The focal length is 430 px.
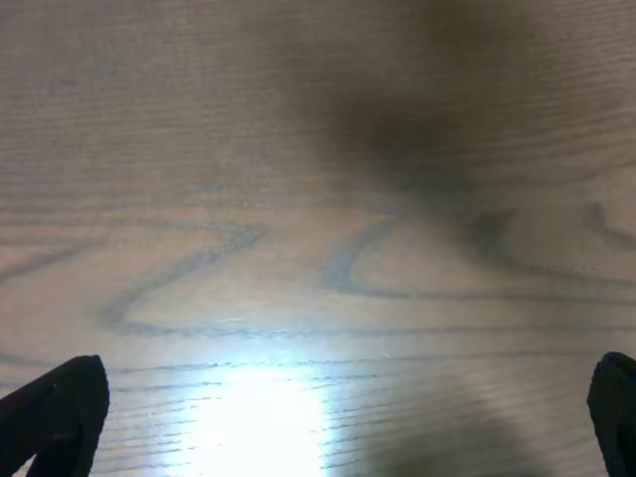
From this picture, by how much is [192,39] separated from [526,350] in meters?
0.29

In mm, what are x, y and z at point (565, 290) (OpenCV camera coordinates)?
(157, 33, 260)

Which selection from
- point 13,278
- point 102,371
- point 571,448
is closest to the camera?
point 102,371

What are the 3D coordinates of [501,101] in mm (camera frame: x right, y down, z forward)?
(120, -89, 269)

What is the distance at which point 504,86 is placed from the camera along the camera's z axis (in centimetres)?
26.9

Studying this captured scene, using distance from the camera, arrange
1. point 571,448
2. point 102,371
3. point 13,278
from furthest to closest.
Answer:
point 13,278 > point 571,448 > point 102,371

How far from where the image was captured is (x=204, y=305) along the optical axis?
0.27 m

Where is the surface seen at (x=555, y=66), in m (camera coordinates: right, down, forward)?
(0.157, -0.113, 0.268)

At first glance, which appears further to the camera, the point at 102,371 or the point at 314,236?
the point at 314,236

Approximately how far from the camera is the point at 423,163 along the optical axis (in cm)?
27.0

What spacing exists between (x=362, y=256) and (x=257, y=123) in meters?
0.11

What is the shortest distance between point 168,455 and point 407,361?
6.18 inches

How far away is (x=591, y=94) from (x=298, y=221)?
0.686ft

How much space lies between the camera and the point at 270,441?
26.7 cm

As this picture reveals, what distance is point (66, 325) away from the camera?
0.28 metres

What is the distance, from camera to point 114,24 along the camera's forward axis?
28.8 centimetres

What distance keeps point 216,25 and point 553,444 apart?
34.2 cm

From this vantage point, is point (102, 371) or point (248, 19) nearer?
point (102, 371)

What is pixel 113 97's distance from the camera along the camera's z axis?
0.935ft

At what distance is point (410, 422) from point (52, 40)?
1.090 ft

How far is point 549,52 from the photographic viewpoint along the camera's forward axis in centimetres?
26.9

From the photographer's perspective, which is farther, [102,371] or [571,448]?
[571,448]

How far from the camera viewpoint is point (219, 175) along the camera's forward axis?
27.8 centimetres
